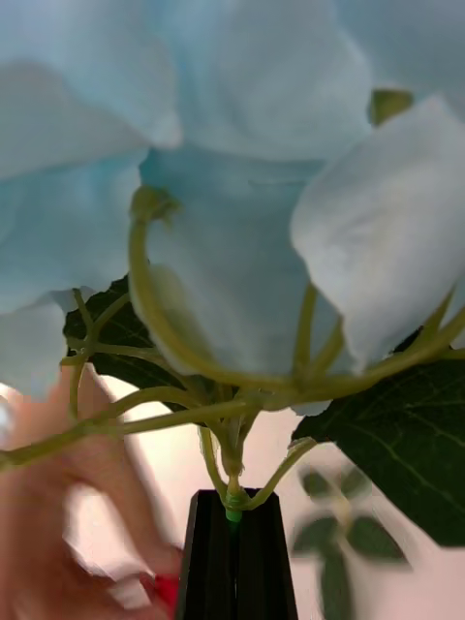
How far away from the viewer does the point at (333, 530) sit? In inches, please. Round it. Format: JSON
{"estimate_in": 14}
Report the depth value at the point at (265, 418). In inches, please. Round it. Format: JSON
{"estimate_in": 19}
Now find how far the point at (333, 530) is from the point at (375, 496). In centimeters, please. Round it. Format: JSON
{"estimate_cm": 5}
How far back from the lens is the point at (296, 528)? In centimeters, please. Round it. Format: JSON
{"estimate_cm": 37}
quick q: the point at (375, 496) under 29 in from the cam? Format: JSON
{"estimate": true}
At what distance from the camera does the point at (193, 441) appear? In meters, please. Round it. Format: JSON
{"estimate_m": 0.51}
